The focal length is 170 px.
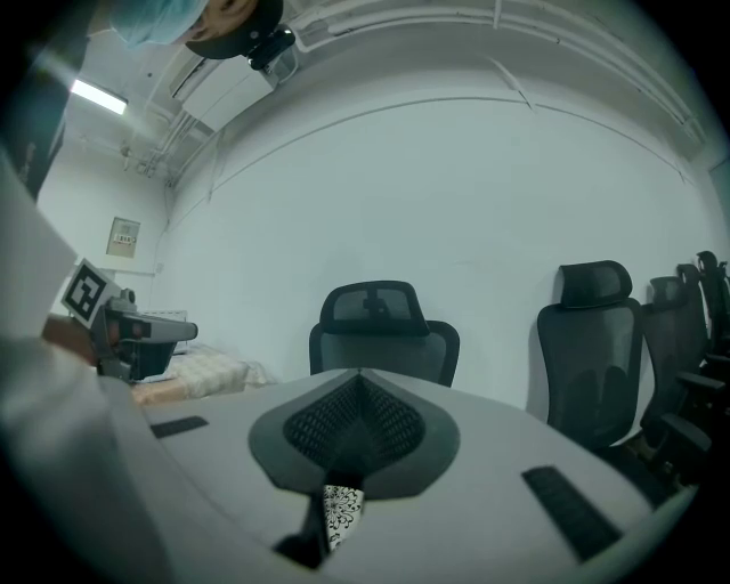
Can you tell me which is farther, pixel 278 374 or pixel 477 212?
pixel 278 374

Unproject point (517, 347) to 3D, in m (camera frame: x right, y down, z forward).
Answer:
(0.553, 0.213, 0.482)

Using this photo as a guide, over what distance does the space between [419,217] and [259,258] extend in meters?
0.858

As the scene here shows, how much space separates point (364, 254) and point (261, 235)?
0.658 metres

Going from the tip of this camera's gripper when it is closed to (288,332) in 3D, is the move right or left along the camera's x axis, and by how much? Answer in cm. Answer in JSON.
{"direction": "left", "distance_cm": 35.9}

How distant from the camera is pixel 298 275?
2.586 ft

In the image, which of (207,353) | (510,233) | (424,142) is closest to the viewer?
(510,233)

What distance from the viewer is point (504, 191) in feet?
1.718

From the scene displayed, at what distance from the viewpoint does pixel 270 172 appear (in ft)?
3.104

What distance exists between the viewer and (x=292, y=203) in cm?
84.3

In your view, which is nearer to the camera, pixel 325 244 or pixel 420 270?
pixel 420 270

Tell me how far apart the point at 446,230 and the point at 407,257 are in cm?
17.9

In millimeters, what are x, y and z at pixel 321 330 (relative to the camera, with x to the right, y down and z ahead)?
(-162, 161, 640)

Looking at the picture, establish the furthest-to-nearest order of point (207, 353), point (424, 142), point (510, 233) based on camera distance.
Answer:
point (207, 353) > point (424, 142) > point (510, 233)

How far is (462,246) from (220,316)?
147.0 centimetres

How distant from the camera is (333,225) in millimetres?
748

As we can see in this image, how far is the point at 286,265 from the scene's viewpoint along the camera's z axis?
81.6 cm

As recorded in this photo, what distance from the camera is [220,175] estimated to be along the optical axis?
124.5cm

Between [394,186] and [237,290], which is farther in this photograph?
[237,290]

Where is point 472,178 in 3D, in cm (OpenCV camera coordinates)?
(44.8, -45.0, 56.8)

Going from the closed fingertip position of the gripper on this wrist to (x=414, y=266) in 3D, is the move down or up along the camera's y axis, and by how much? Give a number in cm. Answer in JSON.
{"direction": "up", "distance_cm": 13.5}

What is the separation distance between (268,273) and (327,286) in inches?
15.12

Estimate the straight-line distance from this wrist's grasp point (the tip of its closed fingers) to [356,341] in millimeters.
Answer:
490

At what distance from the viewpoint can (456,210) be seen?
1.921 ft

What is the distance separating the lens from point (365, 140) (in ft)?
2.420

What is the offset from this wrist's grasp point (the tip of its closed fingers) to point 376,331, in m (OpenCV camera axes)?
(0.051, 0.089, 0.450)

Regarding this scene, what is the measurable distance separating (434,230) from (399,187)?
0.244 meters
